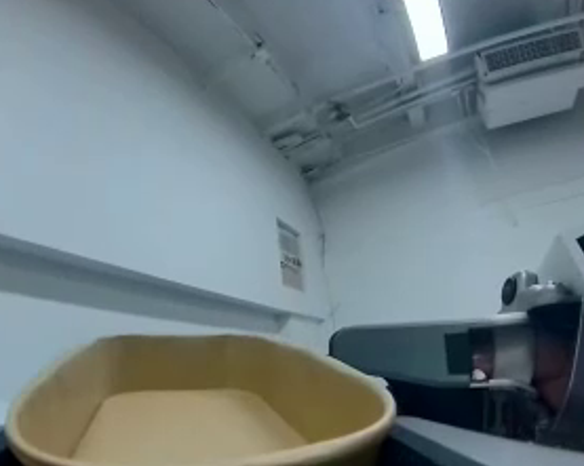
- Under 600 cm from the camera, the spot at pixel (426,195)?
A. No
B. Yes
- B
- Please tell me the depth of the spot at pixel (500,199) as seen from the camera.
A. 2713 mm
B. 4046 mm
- A
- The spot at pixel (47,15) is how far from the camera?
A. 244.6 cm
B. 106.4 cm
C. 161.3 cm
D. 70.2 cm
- B
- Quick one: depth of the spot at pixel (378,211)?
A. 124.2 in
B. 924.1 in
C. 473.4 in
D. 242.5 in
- A
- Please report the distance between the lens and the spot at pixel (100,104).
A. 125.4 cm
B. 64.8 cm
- A
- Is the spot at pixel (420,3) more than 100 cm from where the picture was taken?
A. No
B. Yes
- B
